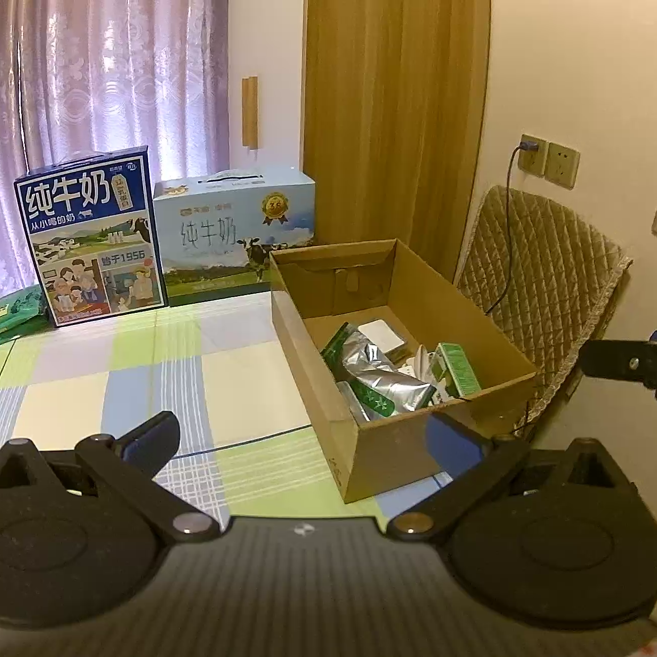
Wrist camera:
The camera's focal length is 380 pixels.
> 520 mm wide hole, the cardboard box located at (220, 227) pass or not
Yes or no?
Yes
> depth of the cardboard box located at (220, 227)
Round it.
59 cm
